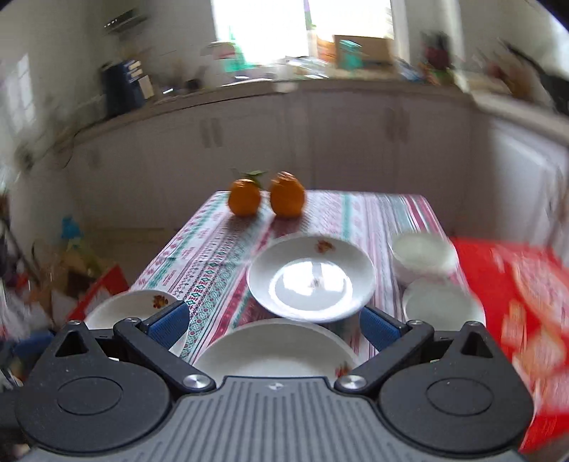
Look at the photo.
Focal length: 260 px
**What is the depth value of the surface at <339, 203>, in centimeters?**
60.5 cm.

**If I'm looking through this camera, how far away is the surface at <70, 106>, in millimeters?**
1211 mm.

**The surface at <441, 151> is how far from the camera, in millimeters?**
976 mm.

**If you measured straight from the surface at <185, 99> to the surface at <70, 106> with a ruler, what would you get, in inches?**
40.5 in.

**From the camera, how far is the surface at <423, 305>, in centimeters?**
29.4 cm.

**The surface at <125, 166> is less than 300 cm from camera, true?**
Yes.

